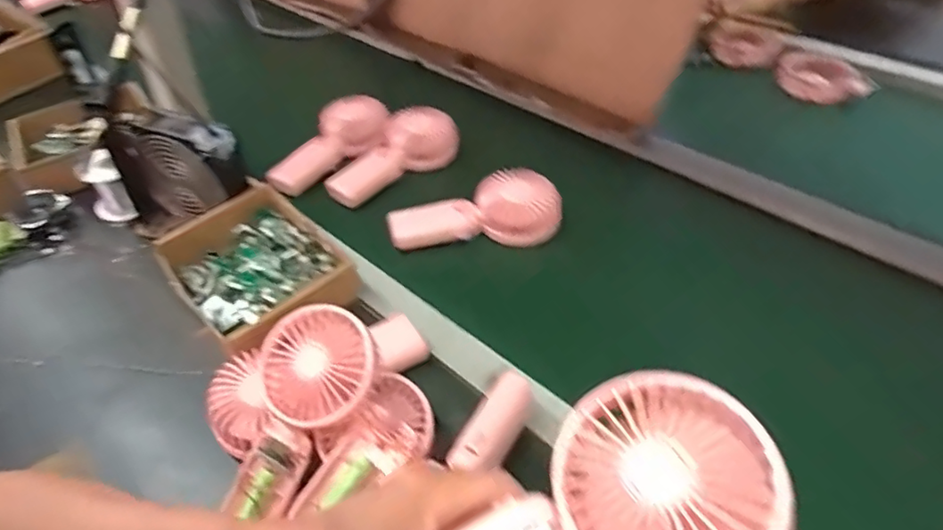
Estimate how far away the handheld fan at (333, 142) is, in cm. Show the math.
Edge pixels: (266, 180), (382, 104)
Actual size ≈ 18.0 cm
Size in the image = √((382 − 266)² + (180 − 104)²) = 139 px
Focal length ≈ 580 px
Distance from the camera = focal length × actual size ÷ size in the image = 580 × 18.0 ÷ 139 = 75.1 cm
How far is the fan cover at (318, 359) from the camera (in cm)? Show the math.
Edge pixels: (319, 303), (319, 429)
Actual size ≈ 9.4 cm
Size in the image = 429 − 303 = 126 px
Distance from the camera = focal length × actual size ÷ size in the image = 580 × 9.4 ÷ 126 = 43.3 cm
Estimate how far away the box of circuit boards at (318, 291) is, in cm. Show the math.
Edge pixels: (202, 323), (333, 241)
Actual size ≈ 15.4 cm
Size in the image = √((333 − 202)² + (323 − 241)²) = 155 px
Distance from the camera = focal length × actual size ÷ size in the image = 580 × 15.4 ÷ 155 = 57.6 cm
